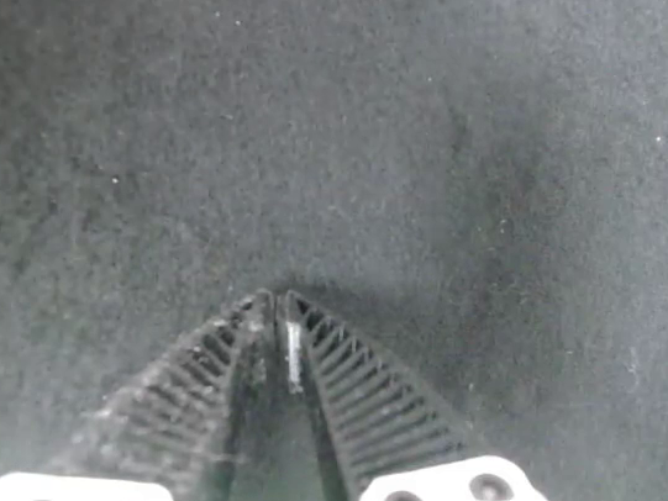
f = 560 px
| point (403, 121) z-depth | 0.141 metres. |
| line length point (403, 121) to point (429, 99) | 0.009 metres. |
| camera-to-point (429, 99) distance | 0.143 metres. |
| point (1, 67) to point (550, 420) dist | 0.156 metres. |
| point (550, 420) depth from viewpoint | 0.147 metres. |
